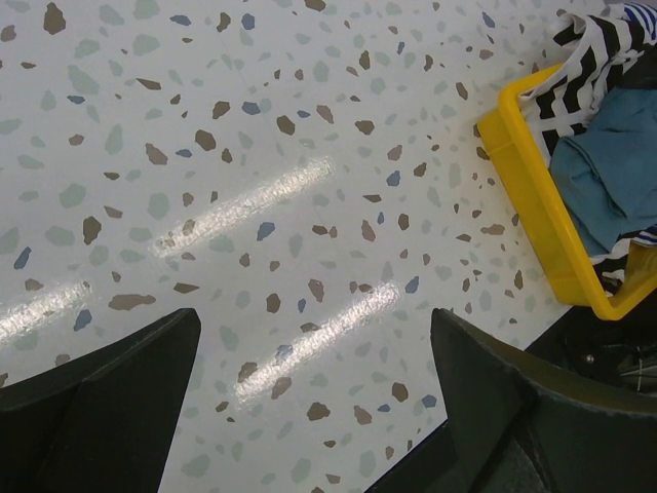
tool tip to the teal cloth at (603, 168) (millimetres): 400
